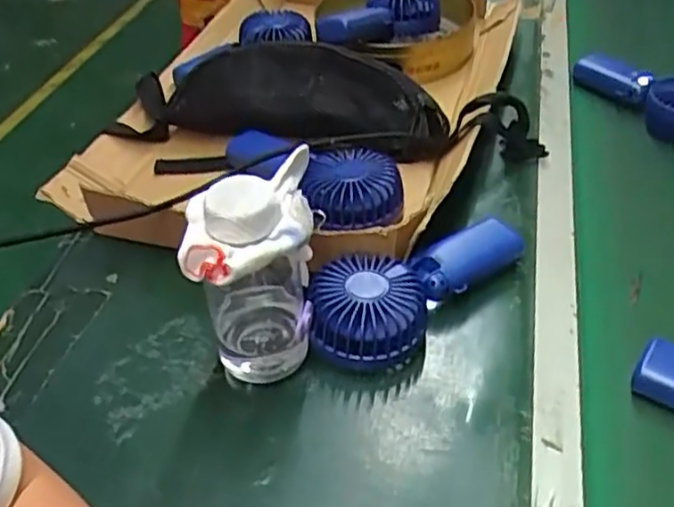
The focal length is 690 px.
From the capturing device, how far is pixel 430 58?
730mm

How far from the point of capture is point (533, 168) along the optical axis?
0.65 meters

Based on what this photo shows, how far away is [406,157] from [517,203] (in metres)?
0.11

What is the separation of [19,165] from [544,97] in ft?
4.61

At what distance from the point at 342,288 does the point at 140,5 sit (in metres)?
1.91

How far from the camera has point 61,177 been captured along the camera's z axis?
0.60 metres

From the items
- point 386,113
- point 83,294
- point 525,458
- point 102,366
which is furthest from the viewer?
point 386,113

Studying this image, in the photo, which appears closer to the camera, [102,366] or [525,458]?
[525,458]

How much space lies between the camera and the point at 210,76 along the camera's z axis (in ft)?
2.20

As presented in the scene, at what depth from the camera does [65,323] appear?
528mm

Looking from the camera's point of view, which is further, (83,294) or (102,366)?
(83,294)

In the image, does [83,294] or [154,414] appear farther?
[83,294]

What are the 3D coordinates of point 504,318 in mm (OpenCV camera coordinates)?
(126, 49, 517)

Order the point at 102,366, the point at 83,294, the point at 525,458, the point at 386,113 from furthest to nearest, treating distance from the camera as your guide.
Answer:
the point at 386,113, the point at 83,294, the point at 102,366, the point at 525,458

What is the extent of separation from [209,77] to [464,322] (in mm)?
349

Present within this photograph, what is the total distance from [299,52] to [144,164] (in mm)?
184

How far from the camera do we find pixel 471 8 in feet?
2.56

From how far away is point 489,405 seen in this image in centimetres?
45.9

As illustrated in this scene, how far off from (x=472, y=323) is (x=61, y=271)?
33.9 centimetres

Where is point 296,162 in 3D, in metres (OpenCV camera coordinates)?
(-0.027, -0.060, 0.460)

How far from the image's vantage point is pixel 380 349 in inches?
18.56

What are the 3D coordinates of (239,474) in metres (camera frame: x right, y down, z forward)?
(-0.062, 0.140, 0.436)

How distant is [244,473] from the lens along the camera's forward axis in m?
0.44
